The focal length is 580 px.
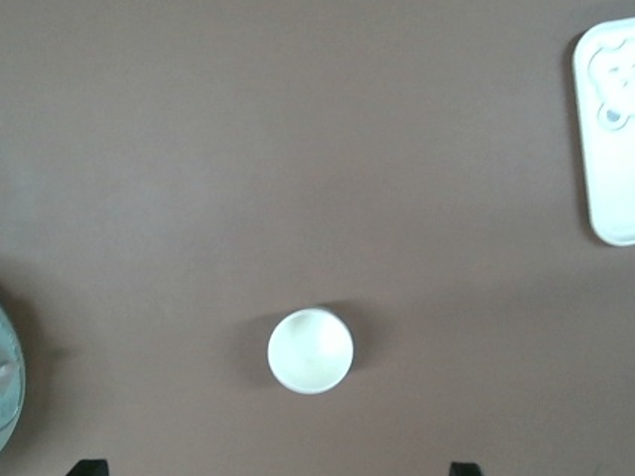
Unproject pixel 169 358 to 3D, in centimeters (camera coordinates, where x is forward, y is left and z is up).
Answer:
(60.1, 15.6, -12.7)

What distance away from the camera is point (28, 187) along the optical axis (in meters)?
0.592

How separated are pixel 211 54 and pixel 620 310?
19.66 inches

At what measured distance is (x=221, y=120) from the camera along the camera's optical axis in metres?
0.590

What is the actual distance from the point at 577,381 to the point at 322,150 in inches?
14.37

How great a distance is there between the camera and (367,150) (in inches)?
23.32

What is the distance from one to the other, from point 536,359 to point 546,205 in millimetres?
163

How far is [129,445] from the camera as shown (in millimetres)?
605

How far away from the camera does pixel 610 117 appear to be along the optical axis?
58.9cm

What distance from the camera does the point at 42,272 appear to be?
0.596m

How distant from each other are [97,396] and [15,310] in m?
0.125

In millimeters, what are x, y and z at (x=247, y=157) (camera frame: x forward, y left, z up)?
(592, 72, 81)

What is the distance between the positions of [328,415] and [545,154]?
353 millimetres

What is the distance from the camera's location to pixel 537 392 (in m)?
0.604

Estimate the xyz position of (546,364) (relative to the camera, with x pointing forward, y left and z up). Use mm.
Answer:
(603, -244, -134)

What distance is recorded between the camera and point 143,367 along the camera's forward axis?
23.67 inches

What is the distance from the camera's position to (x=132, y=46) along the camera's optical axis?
0.587 meters

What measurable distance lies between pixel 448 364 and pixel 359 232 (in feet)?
0.555
